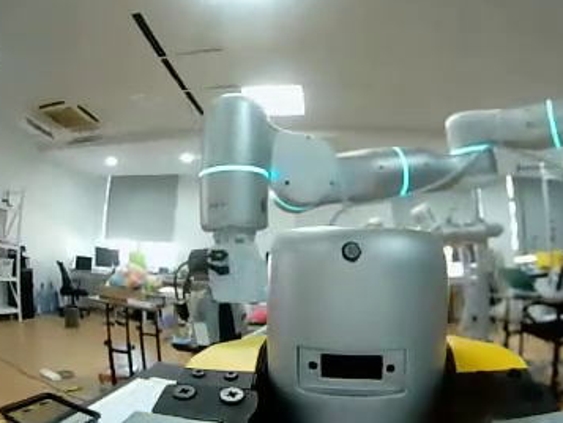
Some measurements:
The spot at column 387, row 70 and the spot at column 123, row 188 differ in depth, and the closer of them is the spot at column 387, row 70.
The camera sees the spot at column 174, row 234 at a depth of 16 ft.
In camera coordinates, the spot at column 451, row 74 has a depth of 8 ft.
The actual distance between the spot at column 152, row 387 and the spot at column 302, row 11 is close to 7 ft.
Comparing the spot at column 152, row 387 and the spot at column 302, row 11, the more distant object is the spot at column 302, row 11.
